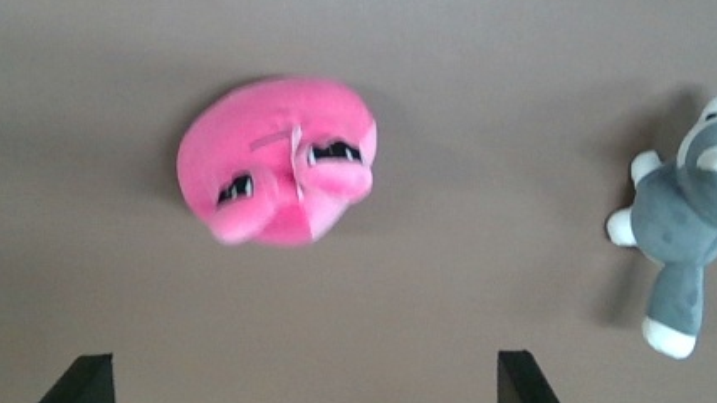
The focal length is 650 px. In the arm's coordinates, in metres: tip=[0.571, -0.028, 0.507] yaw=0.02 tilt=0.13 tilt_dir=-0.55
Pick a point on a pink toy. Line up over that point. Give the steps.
Pink toy: pixel (276, 157)
Where the gripper would land: (279, 110)
Error right in the picture ≈ -0.004 m
Error up in the picture ≈ -0.030 m
Picture right, in the arm's axes = (cos(yaw), sin(yaw)) = (cos(0.02), sin(0.02)) = (1.000, 0.020)
Picture up, in the arm's axes = (-sin(yaw), cos(yaw)) = (-0.020, 1.000)
Move = error right × picture right + error up × picture up = -0.004 × (1.000, 0.020) + (-0.030) × (-0.020, 1.000) = (-0.003, -0.030) m
Goal = tip + move = (0.571, -0.028) + (-0.003, -0.030) = (0.568, -0.058) m
Distance to move = √((-0.003)² + (-0.030)²) = 0.030 m
Lined up before the move (within 0.02 m)? 0.030 ≥ 0.02, so no
